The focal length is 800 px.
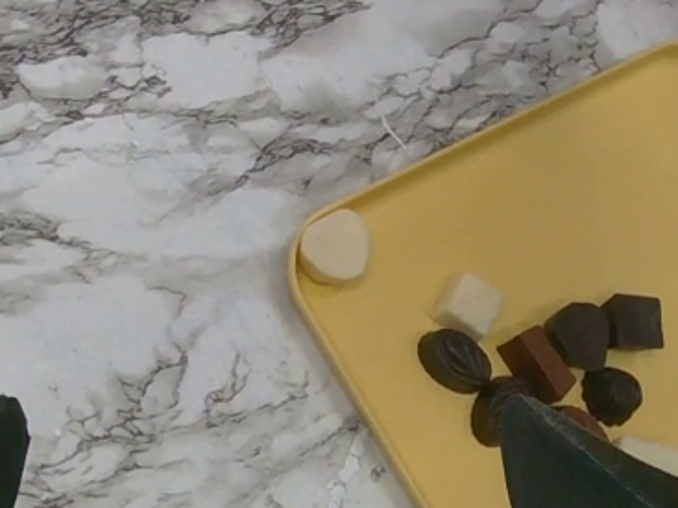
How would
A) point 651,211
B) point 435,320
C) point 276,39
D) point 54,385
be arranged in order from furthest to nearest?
1. point 651,211
2. point 276,39
3. point 435,320
4. point 54,385

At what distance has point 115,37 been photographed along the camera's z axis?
15.20 inches

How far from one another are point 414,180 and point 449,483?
0.15m

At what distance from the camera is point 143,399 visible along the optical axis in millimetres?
331

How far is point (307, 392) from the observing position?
354mm

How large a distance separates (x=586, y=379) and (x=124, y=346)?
0.729 ft

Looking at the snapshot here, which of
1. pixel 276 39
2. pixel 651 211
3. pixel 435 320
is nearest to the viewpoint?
pixel 435 320

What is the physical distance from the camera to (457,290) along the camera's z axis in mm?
377

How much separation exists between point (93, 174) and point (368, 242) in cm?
12.8

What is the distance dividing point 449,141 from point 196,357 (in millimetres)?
177

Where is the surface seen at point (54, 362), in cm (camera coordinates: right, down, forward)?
(-11.9, 4.5, 32.5)

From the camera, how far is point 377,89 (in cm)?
42.2

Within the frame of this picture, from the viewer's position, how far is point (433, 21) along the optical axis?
1.475 feet

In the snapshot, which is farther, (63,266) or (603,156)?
(603,156)

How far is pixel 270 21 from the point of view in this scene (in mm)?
417

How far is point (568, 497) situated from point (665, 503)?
0.073ft

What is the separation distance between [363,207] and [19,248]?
0.16 m

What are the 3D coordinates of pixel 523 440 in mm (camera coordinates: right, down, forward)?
(31, 32, 135)

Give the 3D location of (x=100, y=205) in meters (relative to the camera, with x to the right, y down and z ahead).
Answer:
(-0.107, -0.021, 0.355)

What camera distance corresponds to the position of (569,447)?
0.377 feet

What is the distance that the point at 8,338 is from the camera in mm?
323

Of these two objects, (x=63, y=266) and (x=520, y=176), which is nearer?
(x=63, y=266)

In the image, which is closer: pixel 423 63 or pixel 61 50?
pixel 61 50
